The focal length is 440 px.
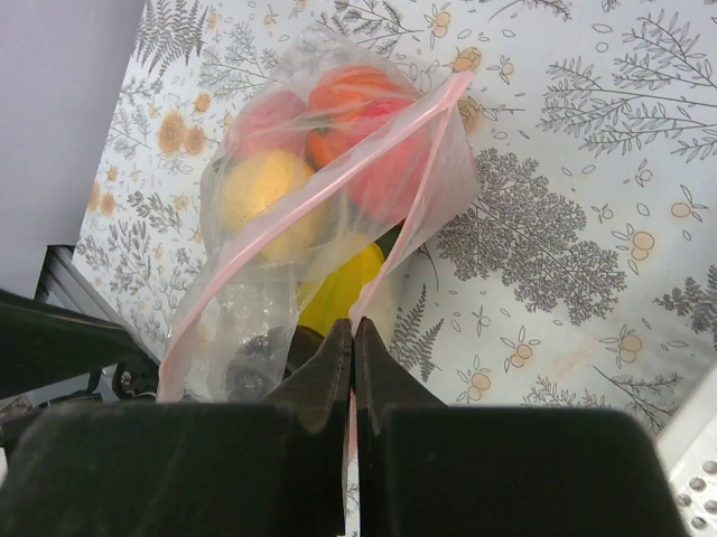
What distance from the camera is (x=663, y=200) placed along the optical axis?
24.5 centimetres

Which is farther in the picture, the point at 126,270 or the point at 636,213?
the point at 126,270

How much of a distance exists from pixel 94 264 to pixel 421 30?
478mm

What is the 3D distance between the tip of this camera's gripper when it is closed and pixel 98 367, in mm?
101

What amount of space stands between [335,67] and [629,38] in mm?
195

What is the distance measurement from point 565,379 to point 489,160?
0.150m

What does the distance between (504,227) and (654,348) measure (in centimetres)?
11.1

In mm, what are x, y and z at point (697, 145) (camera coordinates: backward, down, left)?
(-237, -70, -185)

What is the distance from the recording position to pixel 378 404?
0.255 feet

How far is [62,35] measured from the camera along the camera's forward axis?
48.4 cm

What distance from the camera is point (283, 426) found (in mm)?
37

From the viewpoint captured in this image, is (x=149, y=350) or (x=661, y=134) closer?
(x=661, y=134)

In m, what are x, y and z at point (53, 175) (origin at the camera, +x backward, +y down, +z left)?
(-0.552, -0.125, 0.388)

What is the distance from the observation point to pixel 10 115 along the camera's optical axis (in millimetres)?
487

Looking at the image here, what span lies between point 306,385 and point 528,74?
10.78 inches

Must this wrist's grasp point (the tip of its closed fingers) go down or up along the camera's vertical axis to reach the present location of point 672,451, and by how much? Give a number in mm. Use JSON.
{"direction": "down", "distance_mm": 52}

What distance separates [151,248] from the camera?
491 millimetres

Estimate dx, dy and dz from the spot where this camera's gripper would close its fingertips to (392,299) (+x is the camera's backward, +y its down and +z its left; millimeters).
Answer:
(-177, 0, -26)

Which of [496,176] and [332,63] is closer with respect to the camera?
[496,176]

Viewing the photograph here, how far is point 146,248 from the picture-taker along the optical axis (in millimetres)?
497

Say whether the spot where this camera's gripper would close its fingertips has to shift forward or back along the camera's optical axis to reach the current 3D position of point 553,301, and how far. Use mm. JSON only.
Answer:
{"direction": "forward", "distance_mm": 126}

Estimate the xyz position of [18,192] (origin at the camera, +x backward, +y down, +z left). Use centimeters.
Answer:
(-53.3, -9.9, 41.8)

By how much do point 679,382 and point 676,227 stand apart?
0.283ft

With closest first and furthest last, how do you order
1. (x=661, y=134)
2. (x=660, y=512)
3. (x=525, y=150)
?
1. (x=660, y=512)
2. (x=661, y=134)
3. (x=525, y=150)

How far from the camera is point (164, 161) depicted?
0.479 metres

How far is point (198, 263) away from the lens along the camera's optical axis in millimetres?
449

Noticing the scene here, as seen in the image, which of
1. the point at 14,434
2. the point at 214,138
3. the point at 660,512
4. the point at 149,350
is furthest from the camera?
the point at 149,350
